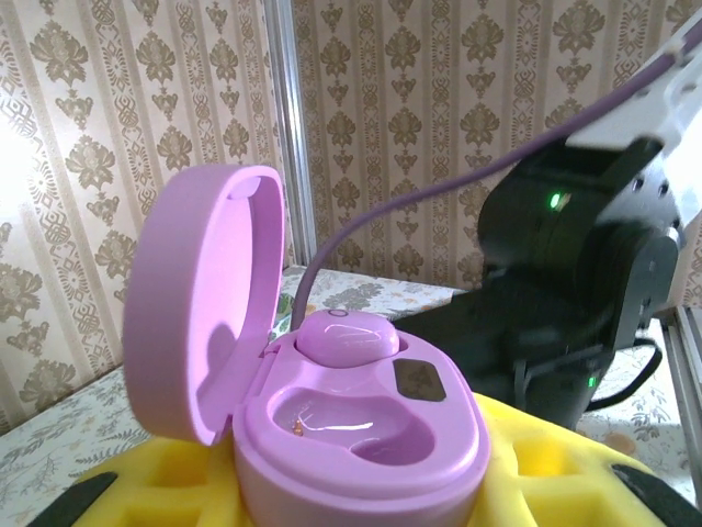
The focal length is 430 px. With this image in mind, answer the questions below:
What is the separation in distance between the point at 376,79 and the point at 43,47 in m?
0.516

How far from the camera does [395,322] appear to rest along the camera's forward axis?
0.677 feet

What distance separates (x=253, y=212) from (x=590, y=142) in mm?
192

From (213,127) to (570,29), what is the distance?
1.972 ft

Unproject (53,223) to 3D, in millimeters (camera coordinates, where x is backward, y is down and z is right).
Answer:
(-553, -53, -394)

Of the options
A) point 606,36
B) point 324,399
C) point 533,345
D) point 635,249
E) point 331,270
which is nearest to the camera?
point 324,399

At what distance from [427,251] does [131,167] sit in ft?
1.813

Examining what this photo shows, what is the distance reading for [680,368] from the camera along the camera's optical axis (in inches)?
21.64

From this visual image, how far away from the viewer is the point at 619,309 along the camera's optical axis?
181 mm

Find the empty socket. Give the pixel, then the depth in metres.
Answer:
[329,413], 0.068 metres

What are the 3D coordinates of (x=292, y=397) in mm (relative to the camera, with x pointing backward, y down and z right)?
(-69, 22, -10)

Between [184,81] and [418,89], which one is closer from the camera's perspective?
[184,81]

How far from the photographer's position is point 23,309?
53.5 cm

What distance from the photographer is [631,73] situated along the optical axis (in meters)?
0.615

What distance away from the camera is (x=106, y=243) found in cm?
61.8

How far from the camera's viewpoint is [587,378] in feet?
0.666

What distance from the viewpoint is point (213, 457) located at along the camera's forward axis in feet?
0.210

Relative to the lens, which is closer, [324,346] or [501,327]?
[324,346]
